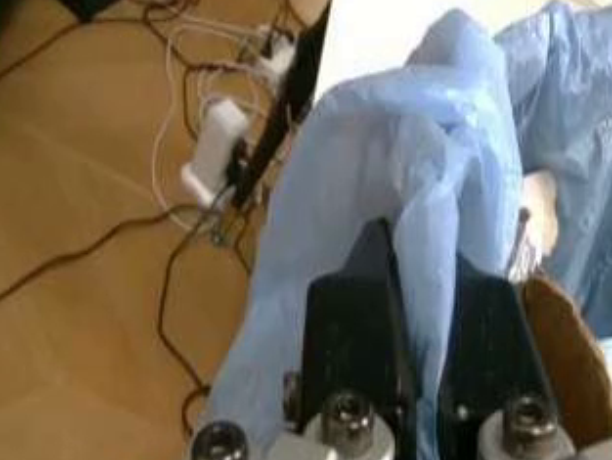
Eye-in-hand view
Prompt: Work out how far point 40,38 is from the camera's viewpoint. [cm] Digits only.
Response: 143

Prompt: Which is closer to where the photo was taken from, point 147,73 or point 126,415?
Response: point 126,415

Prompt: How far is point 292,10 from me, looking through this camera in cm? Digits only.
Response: 198

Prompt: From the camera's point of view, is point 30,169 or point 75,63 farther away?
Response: point 75,63

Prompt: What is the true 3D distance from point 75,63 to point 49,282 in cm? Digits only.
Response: 47

